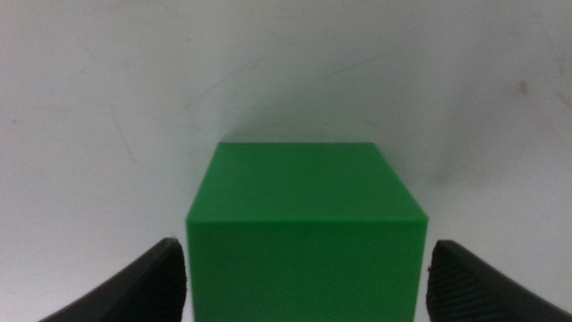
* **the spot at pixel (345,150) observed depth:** 0.134 meters
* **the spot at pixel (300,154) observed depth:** 0.131 meters
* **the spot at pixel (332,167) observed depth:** 0.123 meters
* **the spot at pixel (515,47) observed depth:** 0.128 meters
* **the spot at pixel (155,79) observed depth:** 0.128 meters
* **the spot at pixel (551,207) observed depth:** 0.146 meters
